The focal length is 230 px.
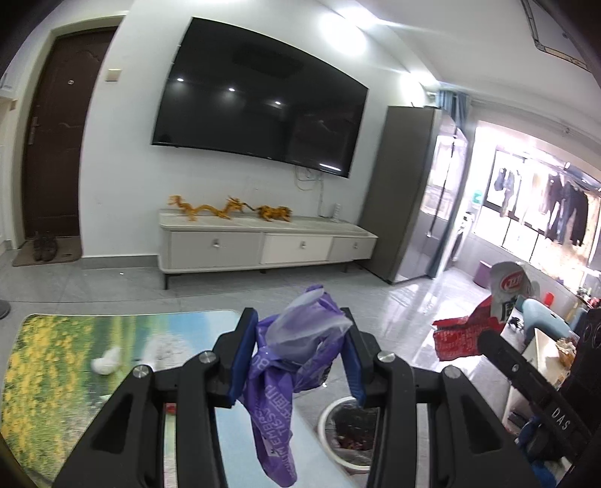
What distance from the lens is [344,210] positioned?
7.153ft

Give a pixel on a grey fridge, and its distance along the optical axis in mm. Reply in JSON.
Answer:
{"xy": [409, 210], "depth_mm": 1861}

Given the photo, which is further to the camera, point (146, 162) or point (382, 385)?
point (146, 162)

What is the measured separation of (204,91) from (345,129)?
115.1 cm

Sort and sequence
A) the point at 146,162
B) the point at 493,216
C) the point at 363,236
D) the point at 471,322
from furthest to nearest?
the point at 493,216 > the point at 363,236 > the point at 146,162 > the point at 471,322

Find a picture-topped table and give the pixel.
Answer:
(75, 360)

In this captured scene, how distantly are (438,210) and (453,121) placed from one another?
37.75 inches

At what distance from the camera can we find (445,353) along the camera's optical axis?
13.6 centimetres

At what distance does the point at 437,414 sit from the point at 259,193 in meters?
1.675

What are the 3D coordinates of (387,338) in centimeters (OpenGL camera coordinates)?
(56.7, -53.5, -130.6)

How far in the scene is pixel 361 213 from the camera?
2.316 m

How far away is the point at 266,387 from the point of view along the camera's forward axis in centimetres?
8.0

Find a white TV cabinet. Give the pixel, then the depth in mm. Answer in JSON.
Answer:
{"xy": [263, 244], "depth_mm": 1487}

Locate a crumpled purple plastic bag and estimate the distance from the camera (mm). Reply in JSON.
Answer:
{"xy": [289, 375], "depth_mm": 86}

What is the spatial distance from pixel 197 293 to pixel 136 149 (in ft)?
3.169

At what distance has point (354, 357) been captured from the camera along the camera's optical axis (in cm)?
8.3

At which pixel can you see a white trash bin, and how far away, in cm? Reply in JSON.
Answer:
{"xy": [348, 432], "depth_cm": 56.2}

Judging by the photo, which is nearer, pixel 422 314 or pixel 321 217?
pixel 422 314

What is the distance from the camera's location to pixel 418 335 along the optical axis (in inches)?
54.76

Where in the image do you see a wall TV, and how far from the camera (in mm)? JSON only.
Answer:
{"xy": [259, 113], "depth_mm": 1285}

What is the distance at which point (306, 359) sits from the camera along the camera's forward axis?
86 millimetres

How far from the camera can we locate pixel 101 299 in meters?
0.931

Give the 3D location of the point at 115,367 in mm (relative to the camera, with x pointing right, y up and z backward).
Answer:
(-313, -196, -265)
